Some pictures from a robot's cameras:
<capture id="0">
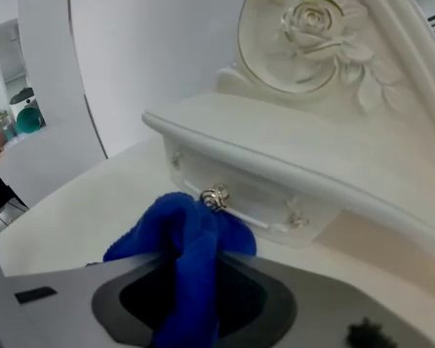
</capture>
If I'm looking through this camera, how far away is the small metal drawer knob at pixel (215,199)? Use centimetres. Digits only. 10.9
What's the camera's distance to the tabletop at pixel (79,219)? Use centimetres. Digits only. 12.3
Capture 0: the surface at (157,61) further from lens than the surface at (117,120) no
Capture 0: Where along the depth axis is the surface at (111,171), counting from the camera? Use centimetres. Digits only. 19.2
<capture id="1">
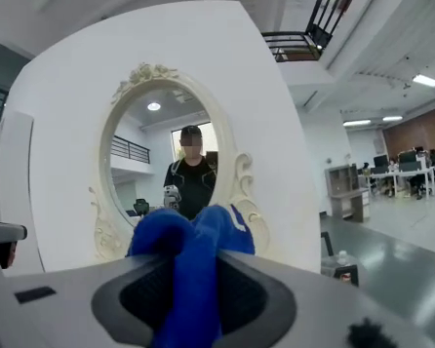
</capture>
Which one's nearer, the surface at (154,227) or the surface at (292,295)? surface at (292,295)
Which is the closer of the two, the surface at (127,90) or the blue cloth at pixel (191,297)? blue cloth at pixel (191,297)
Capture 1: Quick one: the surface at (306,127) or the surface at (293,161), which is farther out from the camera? surface at (306,127)
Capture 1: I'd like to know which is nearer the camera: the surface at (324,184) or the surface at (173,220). surface at (173,220)
